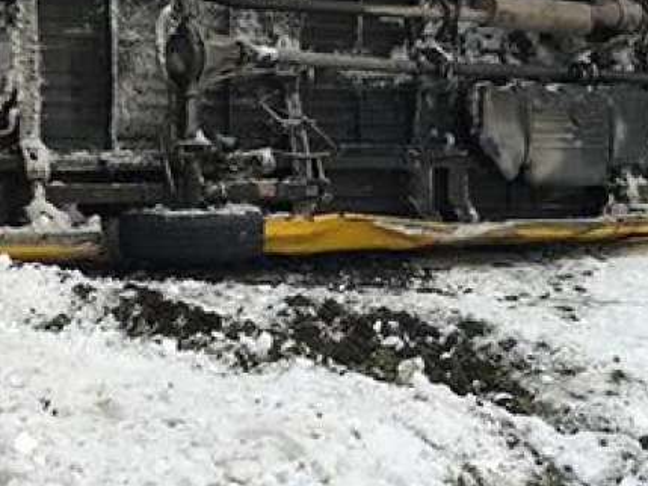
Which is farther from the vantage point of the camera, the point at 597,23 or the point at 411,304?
the point at 597,23

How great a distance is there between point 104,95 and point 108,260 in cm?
70

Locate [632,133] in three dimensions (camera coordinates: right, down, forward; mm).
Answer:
(1465, -535, 6457)

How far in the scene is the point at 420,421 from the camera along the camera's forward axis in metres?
3.54

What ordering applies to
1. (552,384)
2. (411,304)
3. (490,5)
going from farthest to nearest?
(490,5), (411,304), (552,384)

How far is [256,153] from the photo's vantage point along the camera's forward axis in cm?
540

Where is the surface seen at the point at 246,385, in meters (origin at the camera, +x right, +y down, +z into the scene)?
(-0.21, 0.39, 3.63)

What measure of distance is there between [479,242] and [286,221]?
103 cm

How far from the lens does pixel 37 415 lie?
321 cm

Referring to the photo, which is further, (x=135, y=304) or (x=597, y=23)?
(x=597, y=23)

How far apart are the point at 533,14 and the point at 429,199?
3.20 ft

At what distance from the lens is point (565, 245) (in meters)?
6.50

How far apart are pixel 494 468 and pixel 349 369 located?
27.8 inches

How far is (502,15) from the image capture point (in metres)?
5.89

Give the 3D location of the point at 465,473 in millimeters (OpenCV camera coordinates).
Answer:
(334, 548, 3293)

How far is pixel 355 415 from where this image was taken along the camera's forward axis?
11.2 ft

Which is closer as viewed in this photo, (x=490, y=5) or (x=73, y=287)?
(x=73, y=287)

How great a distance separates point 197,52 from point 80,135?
0.61m

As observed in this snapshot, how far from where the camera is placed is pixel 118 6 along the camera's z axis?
527 centimetres

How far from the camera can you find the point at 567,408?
3.90 meters

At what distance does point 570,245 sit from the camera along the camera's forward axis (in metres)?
6.51

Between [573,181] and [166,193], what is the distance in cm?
203

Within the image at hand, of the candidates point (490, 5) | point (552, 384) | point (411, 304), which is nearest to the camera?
point (552, 384)
